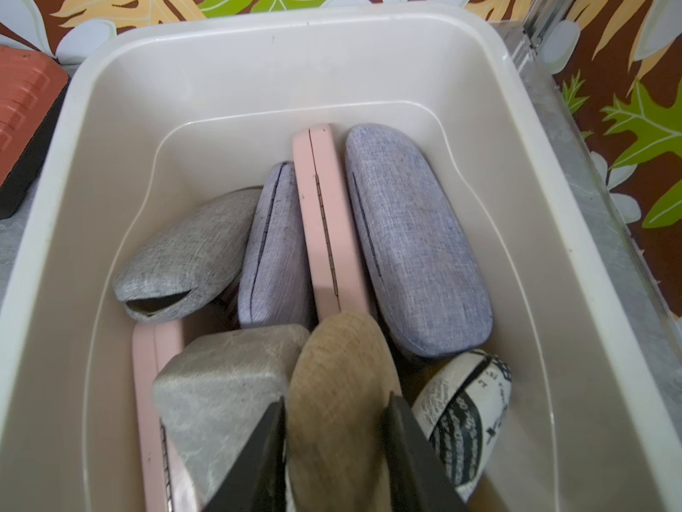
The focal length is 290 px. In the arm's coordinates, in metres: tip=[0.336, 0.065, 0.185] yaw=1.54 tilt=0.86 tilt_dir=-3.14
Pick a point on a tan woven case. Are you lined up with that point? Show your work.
Tan woven case: pixel (339, 354)
Spot straight below the gripper: (328, 419)
Gap right in the picture ~ 0.003 m
Gap up in the picture ~ 0.017 m
Picture right, in the arm's axes = (cos(yaw), sin(yaw)) = (cos(1.54), sin(1.54)) = (0.031, 1.000)
Picture up, in the arm's axes = (-sin(yaw), cos(yaw)) = (-1.000, 0.031)
Move = gap right * picture right + gap up * picture up = 0.003 * (0.031, 1.000) + 0.017 * (-1.000, 0.031) = (-0.017, 0.004) m
Goal = tip + move = (0.336, 0.065) + (-0.017, 0.004) = (0.319, 0.069) m
Length of the move = sqrt((-0.017)**2 + 0.004**2) = 0.017 m
Lined up (within 0.02 m)? 0.017 < 0.02, so yes
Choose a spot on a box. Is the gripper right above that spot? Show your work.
Box: pixel (52, 222)
Spot straight below the gripper: (328, 419)
Gap right in the picture ~ -0.117 m
Gap up in the picture ~ 0.067 m
Picture right, in the arm's axes = (cos(yaw), sin(yaw)) = (cos(1.54), sin(1.54)) = (0.031, 1.000)
Picture up, in the arm's axes = (-sin(yaw), cos(yaw)) = (-1.000, 0.031)
Move = gap right * picture right + gap up * picture up = -0.117 * (0.031, 1.000) + 0.067 * (-1.000, 0.031) = (-0.071, -0.115) m
Goal = tip + move = (0.336, 0.065) + (-0.071, -0.115) = (0.265, -0.050) m
Length of the move = sqrt((-0.071)**2 + (-0.115)**2) = 0.135 m
Lined up (within 0.02 m)? 0.135 >= 0.02, so no
